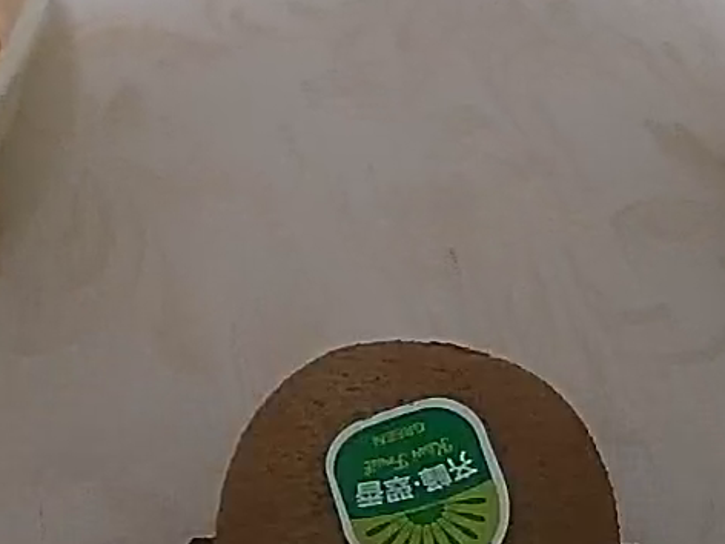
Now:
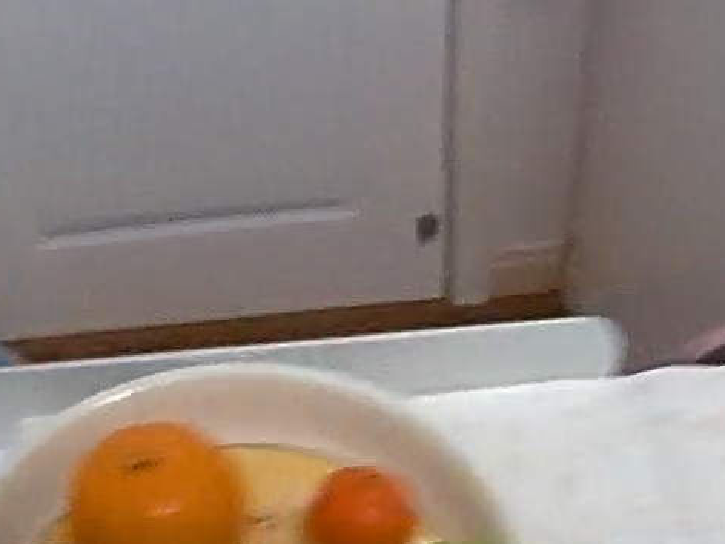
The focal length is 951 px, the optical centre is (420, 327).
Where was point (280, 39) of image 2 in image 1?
out of view
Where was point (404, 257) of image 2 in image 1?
hidden
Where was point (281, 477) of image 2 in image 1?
out of view
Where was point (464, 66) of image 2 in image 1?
out of view
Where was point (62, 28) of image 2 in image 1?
out of view
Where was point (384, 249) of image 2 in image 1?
out of view
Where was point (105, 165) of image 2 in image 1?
out of view
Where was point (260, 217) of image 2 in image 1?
out of view
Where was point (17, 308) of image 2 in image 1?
out of view
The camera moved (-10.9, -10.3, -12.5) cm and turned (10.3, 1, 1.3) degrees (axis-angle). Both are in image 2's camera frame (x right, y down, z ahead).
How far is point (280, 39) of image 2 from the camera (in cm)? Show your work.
Match in image 1: out of view, so can't triangulate
Depth by eye ~ 116.7 cm
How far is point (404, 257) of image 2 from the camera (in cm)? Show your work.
Match in image 1: hidden, so can't triangulate
Depth by eye ~ 145.8 cm
